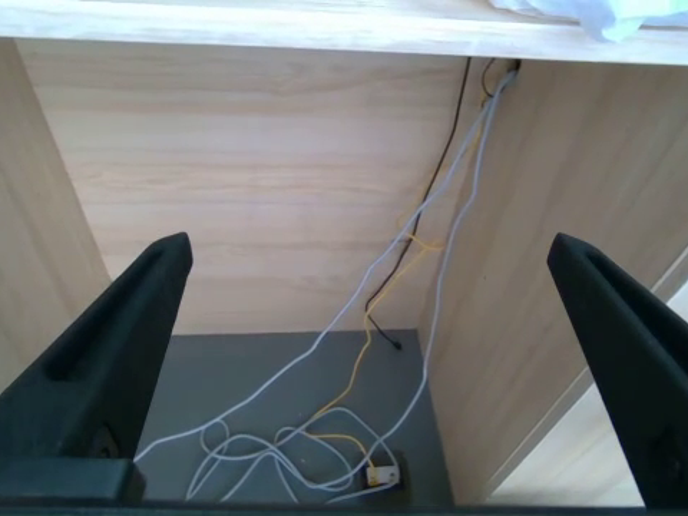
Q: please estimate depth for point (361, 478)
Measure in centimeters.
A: 103.2
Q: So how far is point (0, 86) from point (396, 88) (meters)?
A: 0.579
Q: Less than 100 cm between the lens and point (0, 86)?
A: Yes
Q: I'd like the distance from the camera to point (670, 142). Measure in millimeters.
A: 463
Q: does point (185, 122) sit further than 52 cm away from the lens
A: Yes
